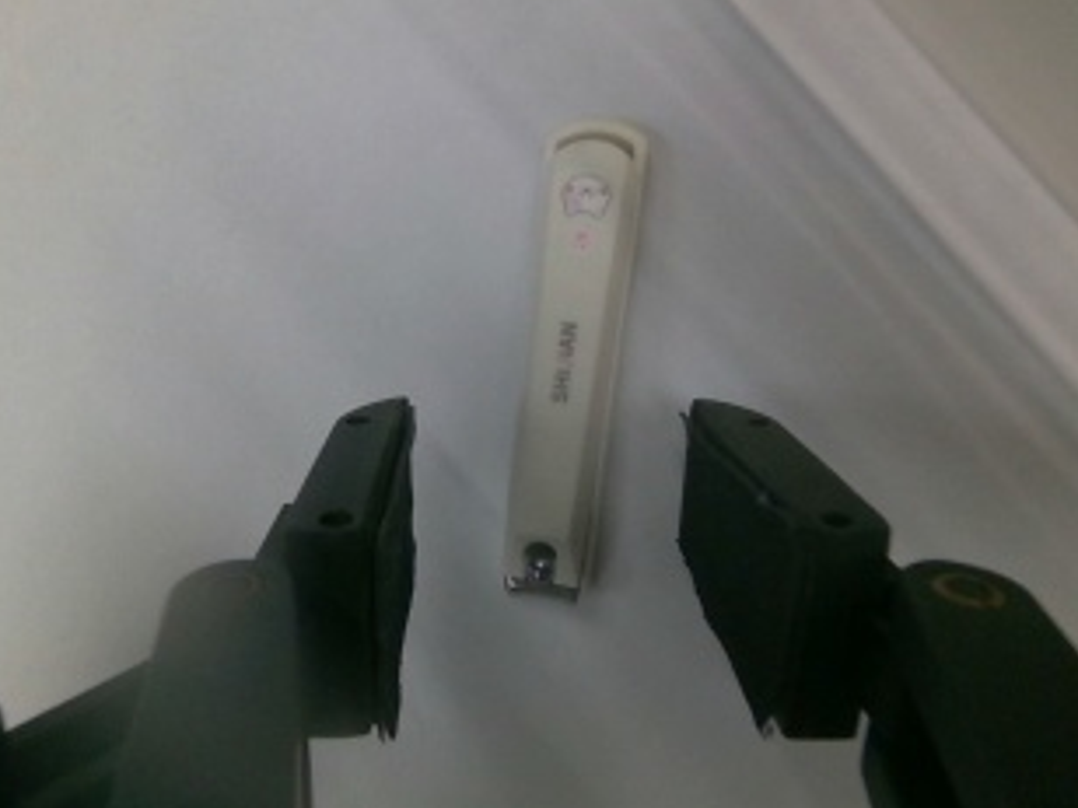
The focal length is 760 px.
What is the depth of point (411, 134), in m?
0.124
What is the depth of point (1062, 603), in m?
0.106
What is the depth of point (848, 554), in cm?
6.9
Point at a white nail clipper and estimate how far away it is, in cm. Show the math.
Position in the image: (600, 152)
Edges: (546, 590), (602, 125)
Span in the image = sqrt((602 - 546)^2 + (590 - 125)^2) = 468 px
Real span: about 7.2 cm
Depth = focal length * real span / span in the image = 760 * 7.2 / 468 = 11.7 cm
